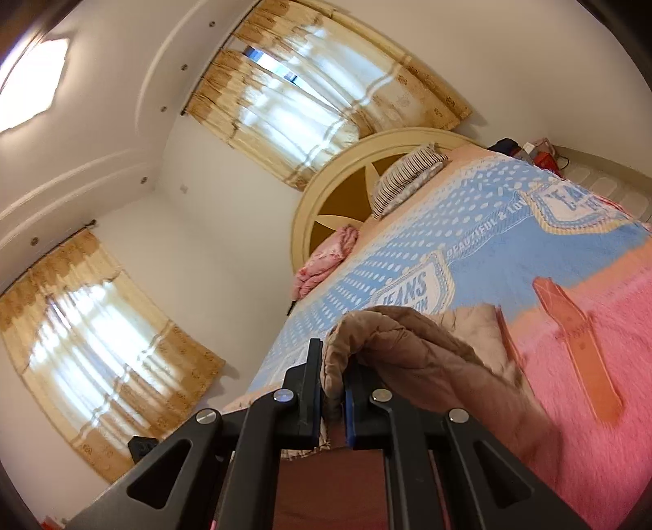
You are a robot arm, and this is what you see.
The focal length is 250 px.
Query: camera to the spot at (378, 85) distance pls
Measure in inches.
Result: 53 in
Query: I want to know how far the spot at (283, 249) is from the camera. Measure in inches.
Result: 94 in
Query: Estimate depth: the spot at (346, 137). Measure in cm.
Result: 165 cm
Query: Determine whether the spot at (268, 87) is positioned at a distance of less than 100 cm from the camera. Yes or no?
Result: No
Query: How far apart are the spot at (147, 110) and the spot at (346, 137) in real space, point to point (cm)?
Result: 192 cm
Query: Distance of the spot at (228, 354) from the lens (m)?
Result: 2.07 m
